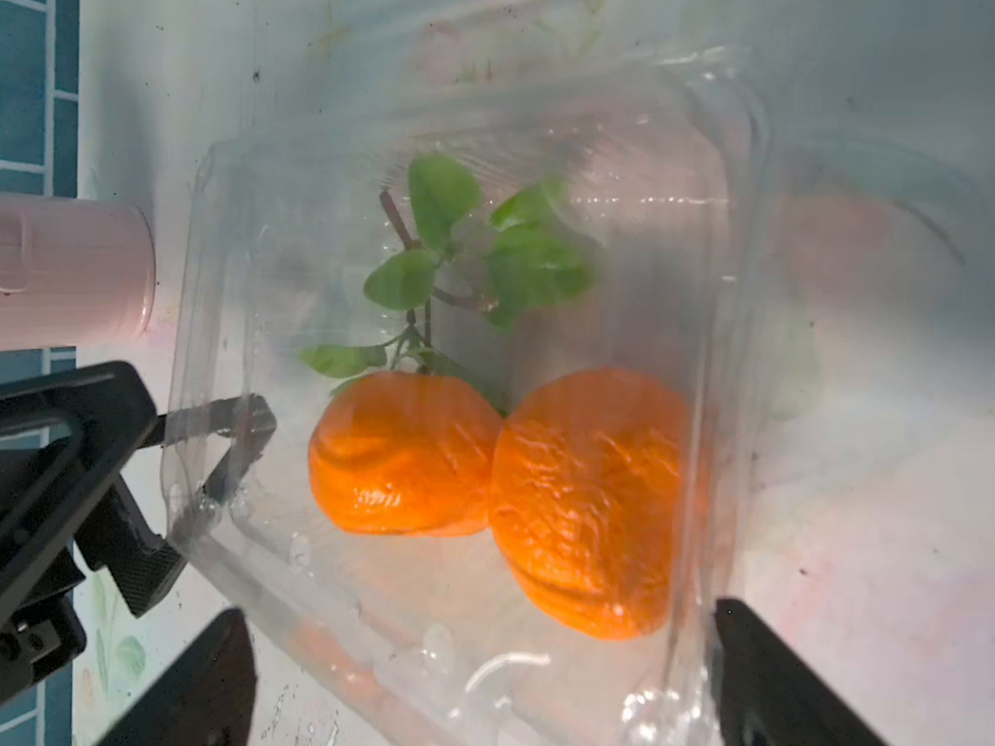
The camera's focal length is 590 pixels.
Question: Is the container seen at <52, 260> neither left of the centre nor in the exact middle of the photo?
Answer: no

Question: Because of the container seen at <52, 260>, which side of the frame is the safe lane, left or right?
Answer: right

